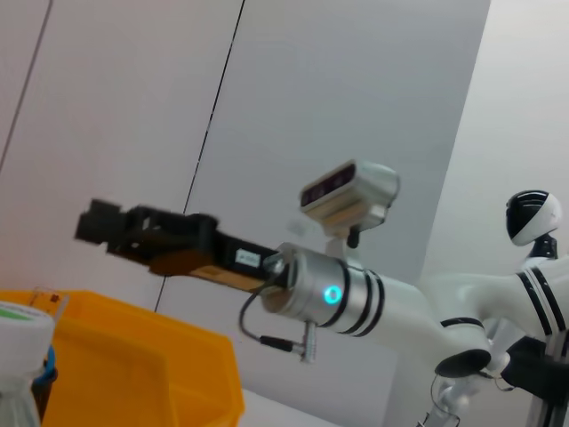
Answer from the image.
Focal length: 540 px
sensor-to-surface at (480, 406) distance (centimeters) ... 216
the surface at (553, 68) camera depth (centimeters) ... 231
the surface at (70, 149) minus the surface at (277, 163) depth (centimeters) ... -27
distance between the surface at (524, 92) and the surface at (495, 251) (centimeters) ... 68
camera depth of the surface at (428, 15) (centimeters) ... 85
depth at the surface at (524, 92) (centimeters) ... 232
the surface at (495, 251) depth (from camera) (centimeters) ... 230
